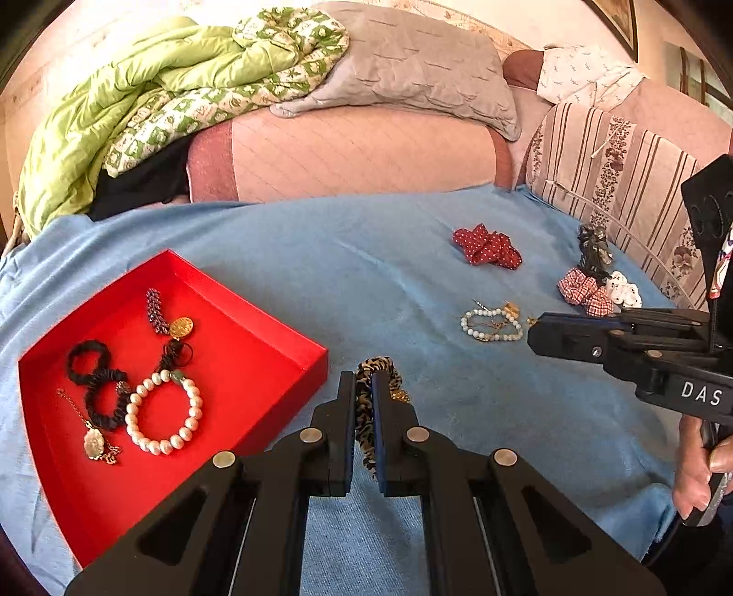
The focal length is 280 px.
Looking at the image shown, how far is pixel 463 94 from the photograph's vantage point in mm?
513

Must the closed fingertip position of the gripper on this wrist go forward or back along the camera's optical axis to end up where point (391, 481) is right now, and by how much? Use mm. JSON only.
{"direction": "back", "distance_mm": 65}

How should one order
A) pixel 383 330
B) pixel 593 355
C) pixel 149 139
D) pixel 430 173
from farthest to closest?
pixel 430 173
pixel 149 139
pixel 383 330
pixel 593 355

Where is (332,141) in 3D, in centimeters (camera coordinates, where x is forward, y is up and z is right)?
(47.7, 31.9, -6.1)

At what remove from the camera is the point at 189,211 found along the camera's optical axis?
0.398 m

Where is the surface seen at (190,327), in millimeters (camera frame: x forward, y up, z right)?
(220, -19, -157)

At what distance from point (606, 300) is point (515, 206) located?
0.363 metres

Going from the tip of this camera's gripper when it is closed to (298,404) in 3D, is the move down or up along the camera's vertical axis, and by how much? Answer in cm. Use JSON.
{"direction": "down", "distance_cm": 3.1}

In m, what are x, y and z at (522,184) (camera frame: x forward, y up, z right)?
(0.684, 0.360, 0.470)

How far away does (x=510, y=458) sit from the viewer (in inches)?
2.51

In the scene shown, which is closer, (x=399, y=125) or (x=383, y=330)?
(x=383, y=330)

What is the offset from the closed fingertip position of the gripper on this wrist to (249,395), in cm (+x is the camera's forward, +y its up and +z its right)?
(5.5, -3.0, -8.3)

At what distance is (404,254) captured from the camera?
0.352 metres

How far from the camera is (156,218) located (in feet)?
1.189

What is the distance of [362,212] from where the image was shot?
44.4 cm

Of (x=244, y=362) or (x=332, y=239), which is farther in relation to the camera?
(x=332, y=239)

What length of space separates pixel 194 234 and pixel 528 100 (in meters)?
0.942

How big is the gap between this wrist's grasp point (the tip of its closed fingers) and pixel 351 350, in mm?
102

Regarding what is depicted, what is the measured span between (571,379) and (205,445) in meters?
0.318

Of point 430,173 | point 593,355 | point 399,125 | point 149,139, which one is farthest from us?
point 430,173

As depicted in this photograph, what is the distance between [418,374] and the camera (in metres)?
0.218

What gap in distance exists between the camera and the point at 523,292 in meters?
0.319

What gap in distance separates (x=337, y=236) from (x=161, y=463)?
1.085 ft

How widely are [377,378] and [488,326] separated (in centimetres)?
19.5

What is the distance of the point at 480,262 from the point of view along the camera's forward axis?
0.338m

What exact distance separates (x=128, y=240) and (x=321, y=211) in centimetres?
32.9

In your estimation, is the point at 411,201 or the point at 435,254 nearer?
the point at 435,254
